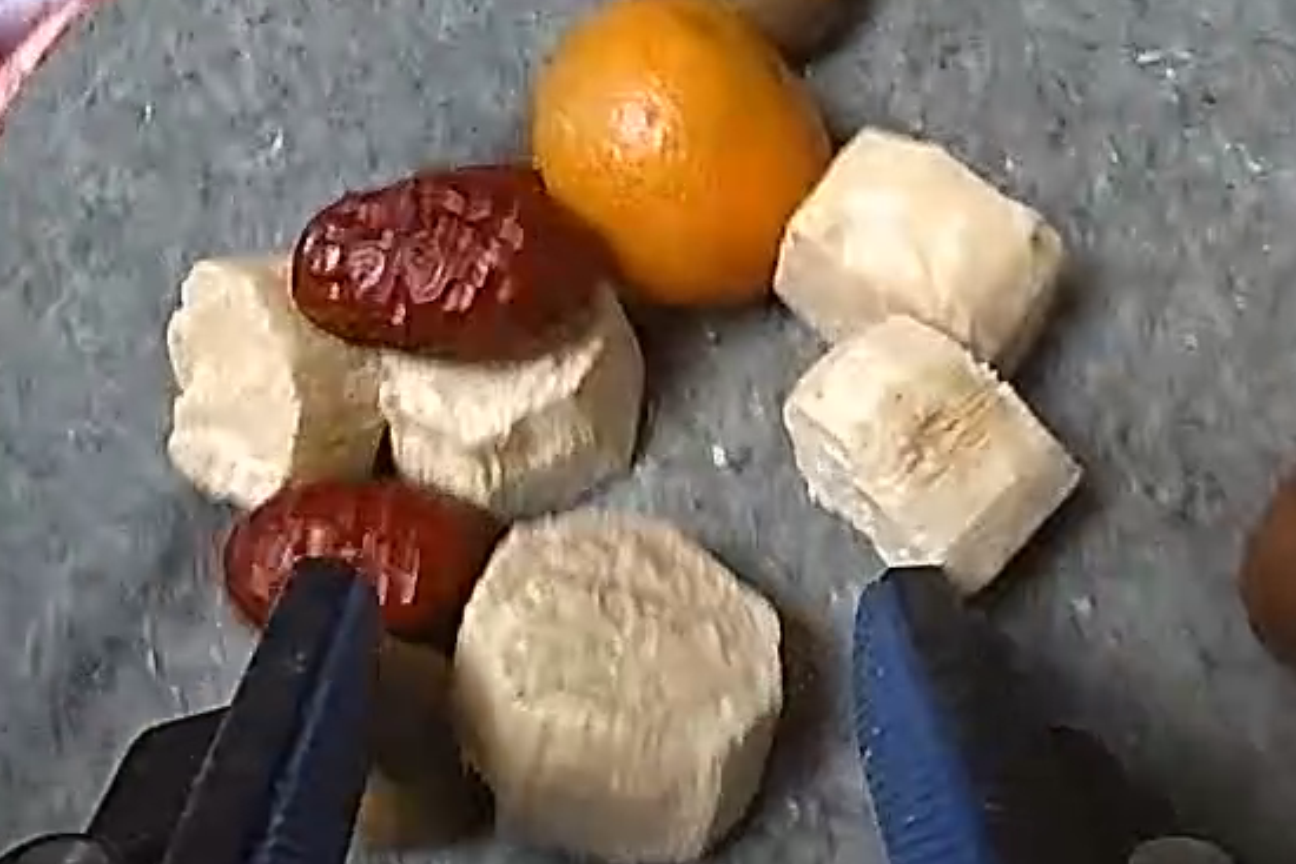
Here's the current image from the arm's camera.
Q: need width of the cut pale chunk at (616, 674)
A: I'd estimate 2.8 cm.
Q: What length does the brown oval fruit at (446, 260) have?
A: around 3.2 cm
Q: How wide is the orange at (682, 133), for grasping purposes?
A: 2.6 cm
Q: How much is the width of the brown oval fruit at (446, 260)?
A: 1.9 cm or so.
